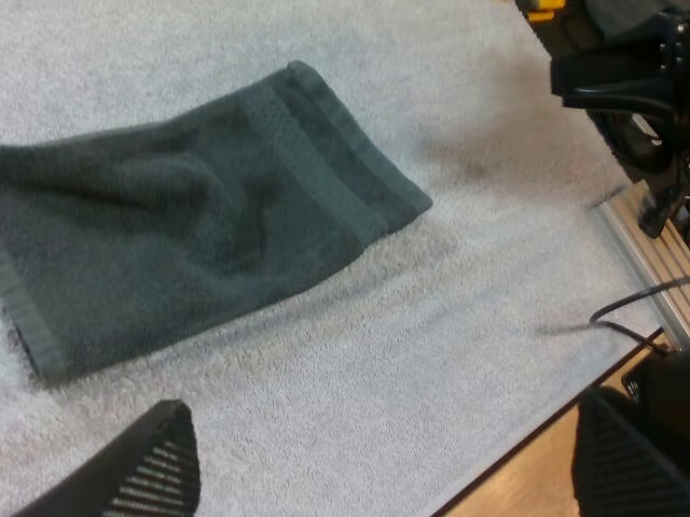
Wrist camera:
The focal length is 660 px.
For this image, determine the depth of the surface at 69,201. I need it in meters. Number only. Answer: 0.39
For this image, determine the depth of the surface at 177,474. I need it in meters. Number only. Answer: 0.09
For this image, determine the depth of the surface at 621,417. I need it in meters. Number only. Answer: 0.09
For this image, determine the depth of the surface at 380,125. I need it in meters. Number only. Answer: 0.53
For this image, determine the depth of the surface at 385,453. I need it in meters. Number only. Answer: 0.42
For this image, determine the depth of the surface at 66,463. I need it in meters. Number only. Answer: 0.34
